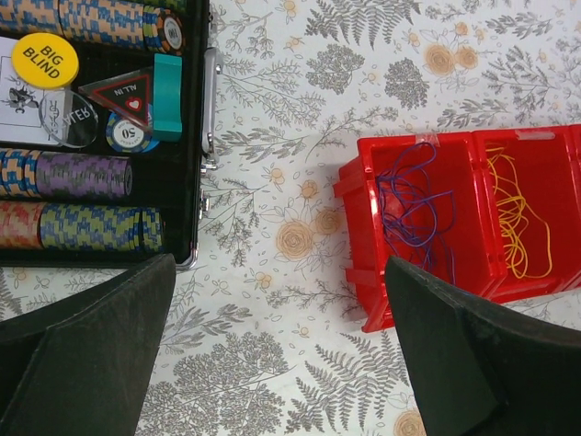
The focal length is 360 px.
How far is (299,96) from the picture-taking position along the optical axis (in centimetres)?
39.3

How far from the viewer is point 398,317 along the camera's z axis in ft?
0.44

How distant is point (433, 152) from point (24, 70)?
1.213ft

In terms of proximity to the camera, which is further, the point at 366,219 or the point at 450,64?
the point at 450,64

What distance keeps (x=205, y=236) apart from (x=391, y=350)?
0.23 meters

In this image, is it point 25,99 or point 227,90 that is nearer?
point 25,99

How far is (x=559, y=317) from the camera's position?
1.453ft

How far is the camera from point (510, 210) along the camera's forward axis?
0.43 metres

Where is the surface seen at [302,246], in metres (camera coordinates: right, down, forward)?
(0.013, 0.029, 0.375)

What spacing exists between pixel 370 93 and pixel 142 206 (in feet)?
0.91

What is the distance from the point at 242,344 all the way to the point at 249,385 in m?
0.04

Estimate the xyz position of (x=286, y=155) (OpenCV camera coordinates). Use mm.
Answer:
(-4, -65, 382)

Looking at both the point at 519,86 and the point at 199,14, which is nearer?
the point at 199,14

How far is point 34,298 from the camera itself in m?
0.31

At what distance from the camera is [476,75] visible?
1.491ft

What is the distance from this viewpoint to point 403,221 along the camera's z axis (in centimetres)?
40.1

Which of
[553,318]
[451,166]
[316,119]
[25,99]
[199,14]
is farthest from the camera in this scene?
[553,318]

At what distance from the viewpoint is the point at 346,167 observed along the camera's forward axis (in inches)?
14.52

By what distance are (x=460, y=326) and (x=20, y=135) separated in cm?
35.4

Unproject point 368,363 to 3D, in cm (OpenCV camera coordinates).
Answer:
(8.2, 15.3, 37.7)

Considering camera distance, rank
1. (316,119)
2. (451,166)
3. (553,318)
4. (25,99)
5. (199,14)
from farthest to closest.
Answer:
1. (553,318)
2. (316,119)
3. (451,166)
4. (199,14)
5. (25,99)

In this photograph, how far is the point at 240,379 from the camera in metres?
0.34

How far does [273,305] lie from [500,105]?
14.87 inches
